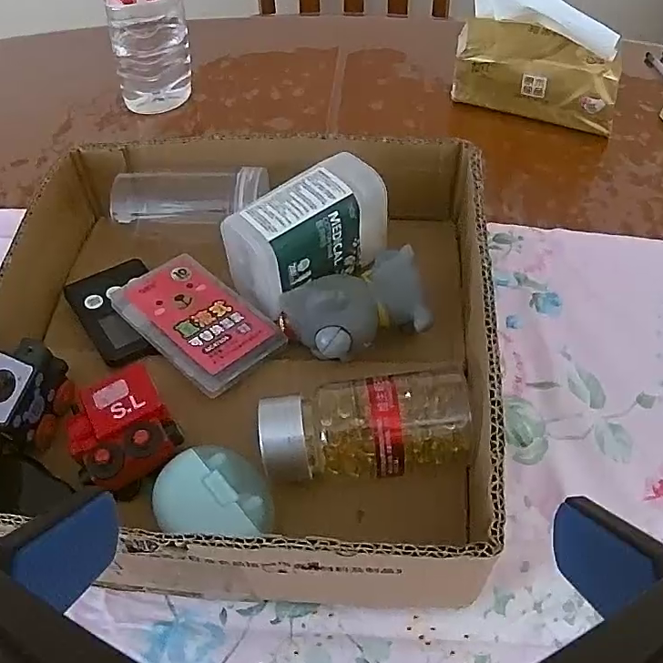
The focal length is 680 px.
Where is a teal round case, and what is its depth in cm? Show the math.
Location: (211, 491)
Opposite edges: (153, 488), (268, 494)
Size in the image = √((268 − 153)² + (494 − 488)²) = 115 px
Physical size ≈ 5.2 cm
Depth = focal length × physical size / size in the image = 680 × 5.2 / 115 = 30.7 cm
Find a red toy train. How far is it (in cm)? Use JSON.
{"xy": [120, 423], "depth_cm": 30.1}
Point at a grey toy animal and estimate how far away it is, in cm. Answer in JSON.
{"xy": [362, 309], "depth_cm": 32.5}
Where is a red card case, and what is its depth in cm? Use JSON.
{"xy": [198, 322], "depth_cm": 35.0}
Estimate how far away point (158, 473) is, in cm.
31.4
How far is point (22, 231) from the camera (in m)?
0.344
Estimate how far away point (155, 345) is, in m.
0.346
